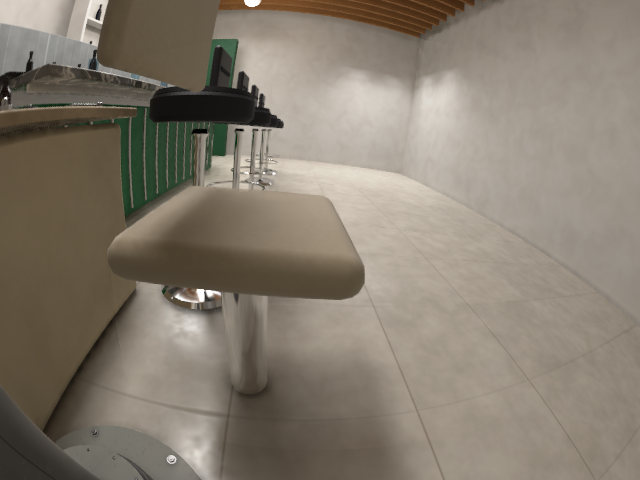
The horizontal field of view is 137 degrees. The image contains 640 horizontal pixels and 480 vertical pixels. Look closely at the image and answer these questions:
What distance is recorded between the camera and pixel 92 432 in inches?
15.39

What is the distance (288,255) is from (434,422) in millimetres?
761

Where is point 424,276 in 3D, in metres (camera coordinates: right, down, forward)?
(0.673, 0.235, 1.622)

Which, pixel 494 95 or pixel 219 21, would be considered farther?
pixel 219 21

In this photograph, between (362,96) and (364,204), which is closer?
(364,204)

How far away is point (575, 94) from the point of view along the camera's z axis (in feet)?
5.749

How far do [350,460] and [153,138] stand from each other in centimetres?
281.9

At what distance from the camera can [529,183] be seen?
2730 millimetres

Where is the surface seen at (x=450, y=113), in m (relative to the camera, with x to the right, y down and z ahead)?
(2.663, -2.581, 4.586)

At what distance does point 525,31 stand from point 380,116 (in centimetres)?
443.9

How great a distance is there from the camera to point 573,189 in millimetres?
2015

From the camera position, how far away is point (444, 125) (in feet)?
15.880

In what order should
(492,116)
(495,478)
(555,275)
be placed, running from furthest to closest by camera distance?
(492,116), (555,275), (495,478)

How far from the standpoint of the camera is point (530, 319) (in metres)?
1.228

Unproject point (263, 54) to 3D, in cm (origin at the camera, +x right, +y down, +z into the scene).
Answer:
(-141.9, -465.9, 549.2)

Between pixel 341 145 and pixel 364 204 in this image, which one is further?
pixel 341 145

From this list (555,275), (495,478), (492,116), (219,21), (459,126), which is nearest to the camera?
(495,478)

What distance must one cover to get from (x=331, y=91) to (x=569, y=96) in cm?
540.2

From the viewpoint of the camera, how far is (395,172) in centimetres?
707.7

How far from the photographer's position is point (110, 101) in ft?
6.073

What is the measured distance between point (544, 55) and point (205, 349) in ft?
15.199

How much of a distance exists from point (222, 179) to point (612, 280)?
4.883 meters

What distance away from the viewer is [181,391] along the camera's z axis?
673 mm
